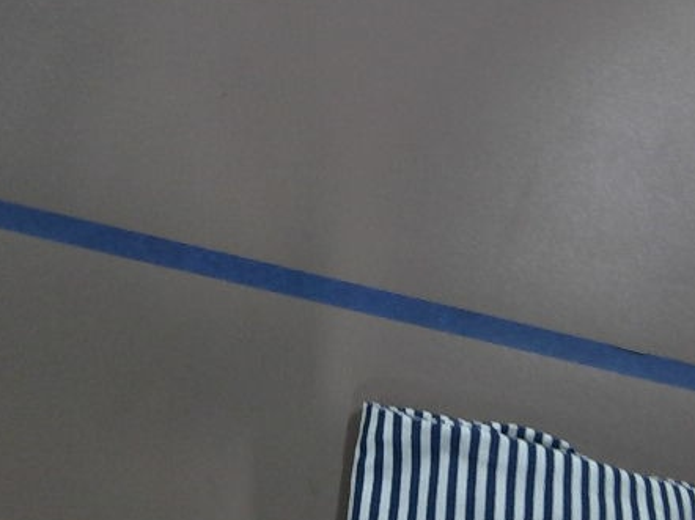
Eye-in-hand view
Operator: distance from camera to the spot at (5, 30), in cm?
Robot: 28.6
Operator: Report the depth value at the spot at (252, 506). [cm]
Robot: 24.5
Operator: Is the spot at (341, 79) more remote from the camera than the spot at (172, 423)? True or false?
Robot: True
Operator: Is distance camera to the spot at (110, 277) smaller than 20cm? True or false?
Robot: False
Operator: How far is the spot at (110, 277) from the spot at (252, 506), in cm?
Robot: 9.3
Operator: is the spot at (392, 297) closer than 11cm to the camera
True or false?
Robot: False
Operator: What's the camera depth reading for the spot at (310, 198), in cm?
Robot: 27.7
